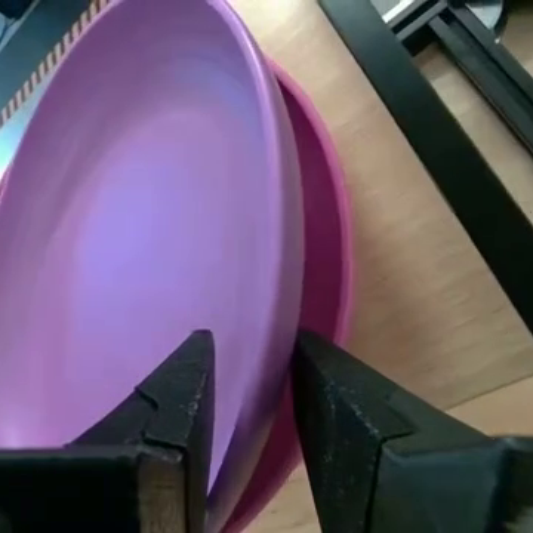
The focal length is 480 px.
how far do I still have to push forward to be even with the magenta plate at 319,267
In cm, please. No need to be exact. Reply in plain English.
2 cm forward.
The gripper should point straight at the magenta plate at 319,267. How far must it move in each in-plane direction? In cm, please. No need to be exact. Reply in plain English.
The offset is 2 cm to the right and 1 cm up.
